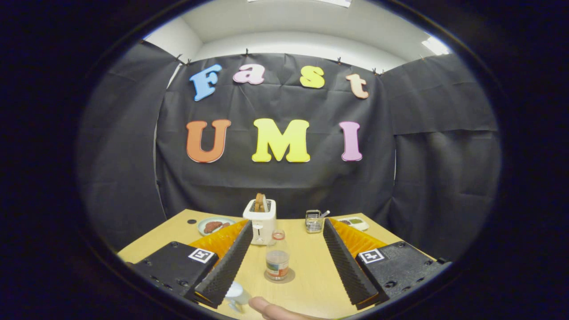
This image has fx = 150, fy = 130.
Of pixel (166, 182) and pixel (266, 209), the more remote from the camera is pixel (166, 182).
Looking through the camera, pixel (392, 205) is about 0.918 metres away.
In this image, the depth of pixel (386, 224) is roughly 0.931 metres.
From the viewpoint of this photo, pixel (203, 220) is 0.600 metres away.
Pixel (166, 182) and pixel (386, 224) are 1.767 metres apart.
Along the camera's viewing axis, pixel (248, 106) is 0.851 metres out.
